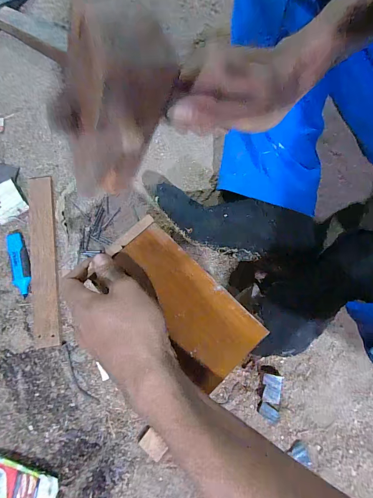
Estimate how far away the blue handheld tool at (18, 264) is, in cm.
43.4
